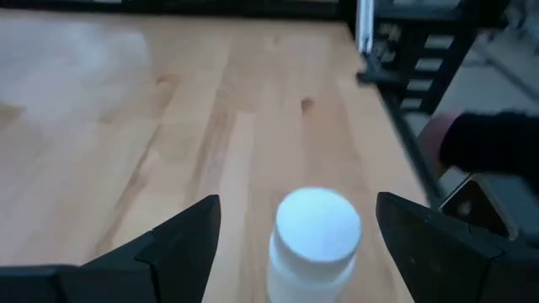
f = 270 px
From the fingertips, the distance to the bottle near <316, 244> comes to 1.8 cm.
